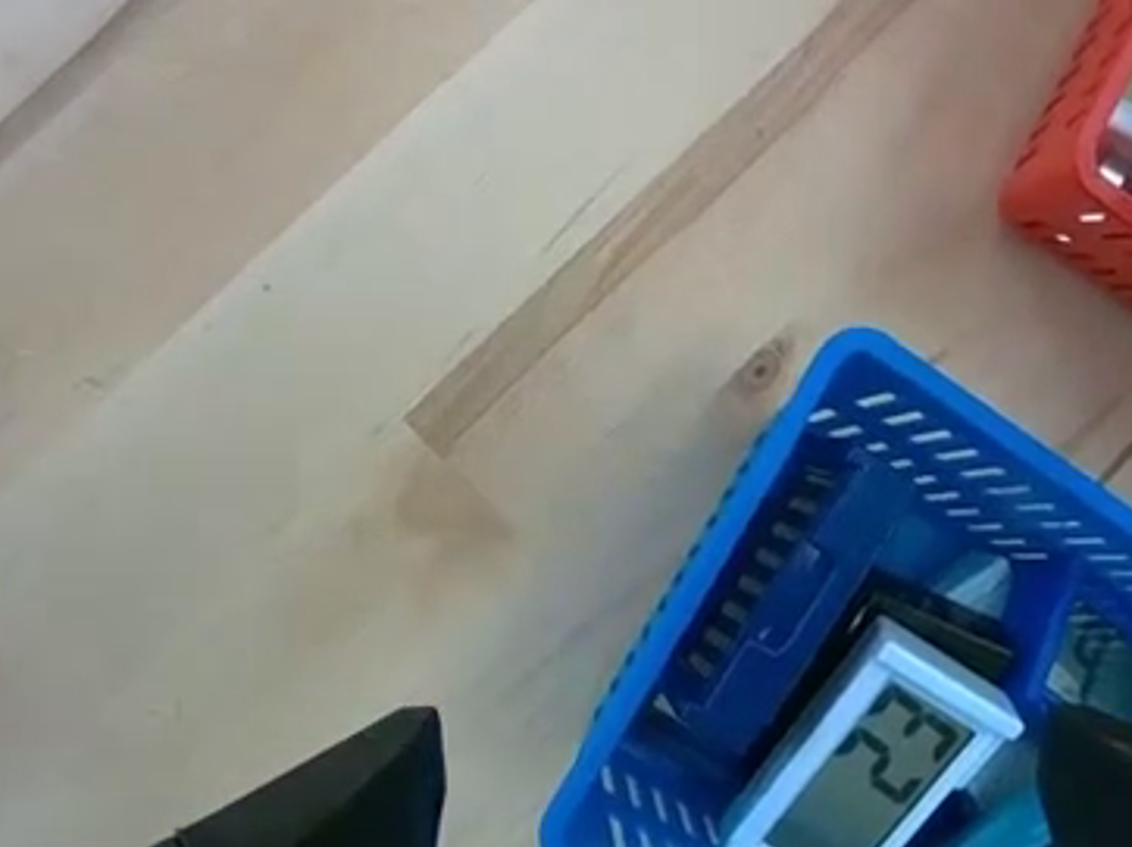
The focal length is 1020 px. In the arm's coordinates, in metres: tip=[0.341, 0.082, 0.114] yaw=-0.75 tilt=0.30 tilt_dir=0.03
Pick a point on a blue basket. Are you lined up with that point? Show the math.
Blue basket: at (727, 670)
Going straight down, the gripper lands at: (582, 575)
Error right in the picture ≈ 0.020 m
Error up in the picture ≈ -0.011 m
Picture right, in the arm's axes = (cos(yaw), sin(yaw)) = (cos(-0.75), sin(-0.75)) = (0.732, -0.682)
Picture up, in the arm's axes = (-sin(yaw), cos(yaw)) = (0.682, 0.732)
Move = error right × picture right + error up × picture up = 0.020 × (0.732, -0.682) + (-0.011) × (0.682, 0.732) = (0.007, -0.022) m
Target = tip + move = (0.341, 0.082) + (0.007, -0.022) = (0.348, 0.060) m
Length of the move = √(0.007² + (-0.022)²) = 0.023 m
Lined up (within 0.02 m)? 0.023 ≥ 0.02, so no
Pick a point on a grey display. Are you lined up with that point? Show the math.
Grey display: at (874, 764)
Going straight down, the gripper lands at: (582, 575)
Error right in the picture ≈ 0.057 m
Error up in the picture ≈ -0.037 m
Picture right, in the arm's axes = (cos(yaw), sin(yaw)) = (cos(-0.75), sin(-0.75)) = (0.732, -0.682)
Picture up, in the arm's axes = (-sin(yaw), cos(yaw)) = (0.682, 0.732)
Move = error right × picture right + error up × picture up = 0.057 × (0.732, -0.682) + (-0.037) × (0.682, 0.732) = (0.016, -0.066) m
Target = tip + move = (0.341, 0.082) + (0.016, -0.066) = (0.357, 0.016) m
Length of the move = √(0.016² + (-0.066)²) = 0.068 m
Lined up (within 0.02 m)? 0.068 ≥ 0.02, so no
